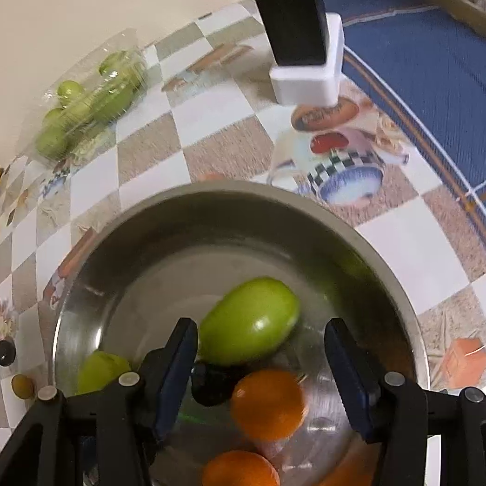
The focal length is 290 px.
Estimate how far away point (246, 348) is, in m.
0.13
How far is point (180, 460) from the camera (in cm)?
14.2
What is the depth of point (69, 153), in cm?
27.6
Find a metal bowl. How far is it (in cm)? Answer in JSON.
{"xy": [173, 253], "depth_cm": 18.2}
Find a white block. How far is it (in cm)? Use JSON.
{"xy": [315, 85], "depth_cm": 17.6}
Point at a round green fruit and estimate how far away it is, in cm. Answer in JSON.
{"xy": [245, 327], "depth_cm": 13.0}
